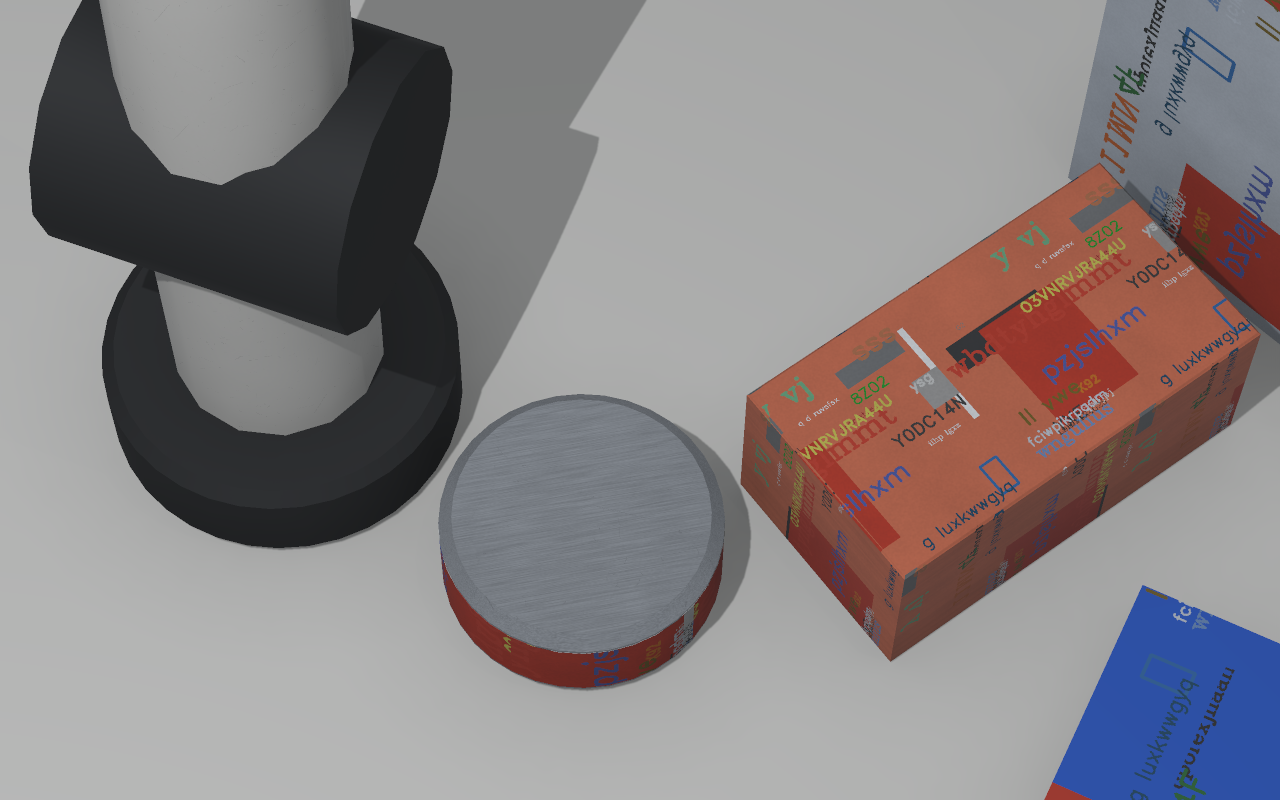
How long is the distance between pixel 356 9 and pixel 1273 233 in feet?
1.025

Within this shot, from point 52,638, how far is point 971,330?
0.952 ft

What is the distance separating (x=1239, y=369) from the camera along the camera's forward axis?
3.465 ft

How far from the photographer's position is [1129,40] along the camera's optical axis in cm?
105.3

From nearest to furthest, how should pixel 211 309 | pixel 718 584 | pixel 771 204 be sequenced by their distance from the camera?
pixel 211 309 → pixel 718 584 → pixel 771 204

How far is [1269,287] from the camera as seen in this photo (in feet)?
3.573

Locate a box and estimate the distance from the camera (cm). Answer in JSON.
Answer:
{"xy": [994, 409], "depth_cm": 103.0}

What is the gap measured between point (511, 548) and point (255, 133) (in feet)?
0.590

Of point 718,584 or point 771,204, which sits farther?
point 771,204

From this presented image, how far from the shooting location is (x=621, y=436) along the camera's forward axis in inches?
41.44

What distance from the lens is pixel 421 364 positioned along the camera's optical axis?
1.063m

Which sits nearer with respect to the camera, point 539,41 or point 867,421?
point 867,421

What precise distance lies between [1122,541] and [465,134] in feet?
0.822

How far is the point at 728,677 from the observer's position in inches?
41.51

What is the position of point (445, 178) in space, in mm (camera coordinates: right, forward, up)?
(-63, 1135, 71)

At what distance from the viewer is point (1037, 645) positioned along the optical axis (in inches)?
41.73

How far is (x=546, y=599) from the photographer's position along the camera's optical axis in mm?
1027

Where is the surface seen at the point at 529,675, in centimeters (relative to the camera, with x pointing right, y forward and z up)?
(-3.3, 104.6, -8.2)
